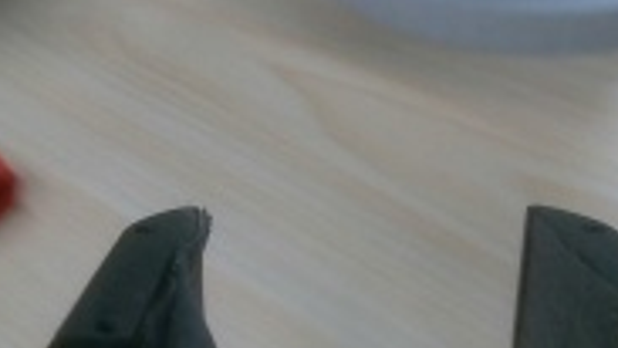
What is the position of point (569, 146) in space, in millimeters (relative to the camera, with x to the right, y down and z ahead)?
(69, -7, 197)

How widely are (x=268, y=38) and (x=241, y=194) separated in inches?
2.83

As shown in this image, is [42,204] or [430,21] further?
[430,21]

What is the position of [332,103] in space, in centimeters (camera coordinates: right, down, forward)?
(0.7, -2.1, 22.1)

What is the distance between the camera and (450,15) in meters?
0.225

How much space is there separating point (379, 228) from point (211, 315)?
0.047 meters

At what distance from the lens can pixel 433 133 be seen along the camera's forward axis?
206mm

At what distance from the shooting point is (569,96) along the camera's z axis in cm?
21.1

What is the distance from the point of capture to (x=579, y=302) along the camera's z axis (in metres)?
0.082

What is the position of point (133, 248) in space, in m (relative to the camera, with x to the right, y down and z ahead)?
(-0.021, 0.009, 0.085)

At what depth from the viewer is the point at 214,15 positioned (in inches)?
10.35

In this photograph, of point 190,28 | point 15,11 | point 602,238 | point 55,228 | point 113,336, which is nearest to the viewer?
point 113,336

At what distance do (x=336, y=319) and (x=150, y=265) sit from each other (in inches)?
3.58

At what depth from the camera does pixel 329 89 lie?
0.225 meters

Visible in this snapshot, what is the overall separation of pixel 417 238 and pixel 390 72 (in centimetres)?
6.7

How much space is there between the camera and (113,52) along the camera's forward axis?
25.4cm

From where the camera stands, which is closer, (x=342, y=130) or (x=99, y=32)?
(x=342, y=130)

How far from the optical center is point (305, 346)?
0.161m

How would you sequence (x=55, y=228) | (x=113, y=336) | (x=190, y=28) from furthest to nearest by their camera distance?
(x=190, y=28), (x=55, y=228), (x=113, y=336)

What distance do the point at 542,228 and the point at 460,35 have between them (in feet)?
0.471

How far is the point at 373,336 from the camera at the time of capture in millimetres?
162

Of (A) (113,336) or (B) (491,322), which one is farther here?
(B) (491,322)
